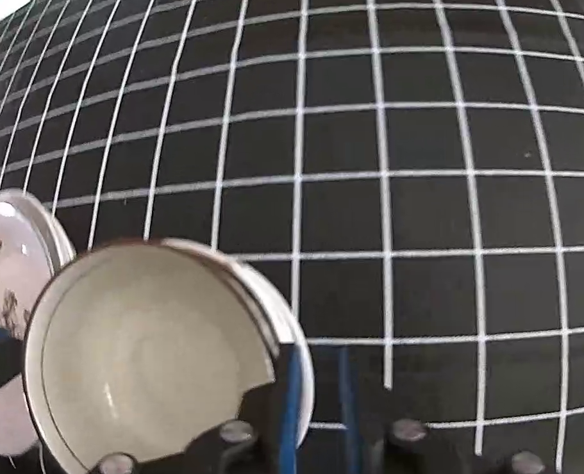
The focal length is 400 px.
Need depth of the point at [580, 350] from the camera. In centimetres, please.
approx. 16.8 centimetres
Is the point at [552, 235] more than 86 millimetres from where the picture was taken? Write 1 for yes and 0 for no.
1
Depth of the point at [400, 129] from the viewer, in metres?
approx. 0.224 metres
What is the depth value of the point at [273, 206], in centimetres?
approx. 23.1 centimetres
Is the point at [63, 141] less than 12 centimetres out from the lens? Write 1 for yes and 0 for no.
0
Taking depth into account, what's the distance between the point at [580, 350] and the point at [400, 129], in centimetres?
approx. 16.8 centimetres
